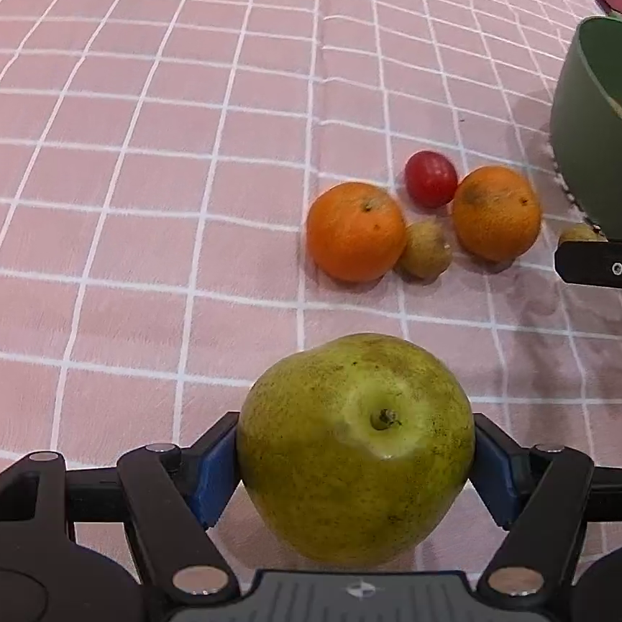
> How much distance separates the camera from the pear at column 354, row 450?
104 millimeters
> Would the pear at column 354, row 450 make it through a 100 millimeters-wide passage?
yes
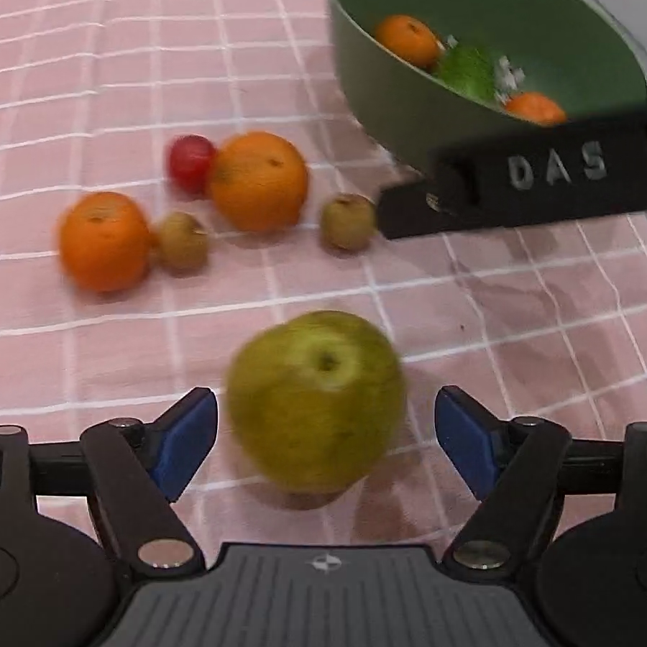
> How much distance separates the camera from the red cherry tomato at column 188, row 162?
248 millimeters
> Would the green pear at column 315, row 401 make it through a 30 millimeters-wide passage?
no
